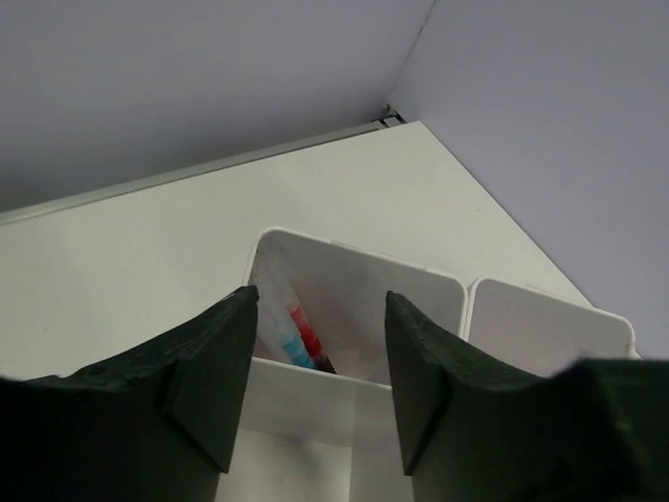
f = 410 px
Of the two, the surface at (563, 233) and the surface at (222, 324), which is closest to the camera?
surface at (222, 324)
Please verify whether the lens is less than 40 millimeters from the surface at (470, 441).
no
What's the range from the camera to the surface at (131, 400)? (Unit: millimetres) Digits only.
58
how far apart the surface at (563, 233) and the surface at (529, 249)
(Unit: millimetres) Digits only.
36
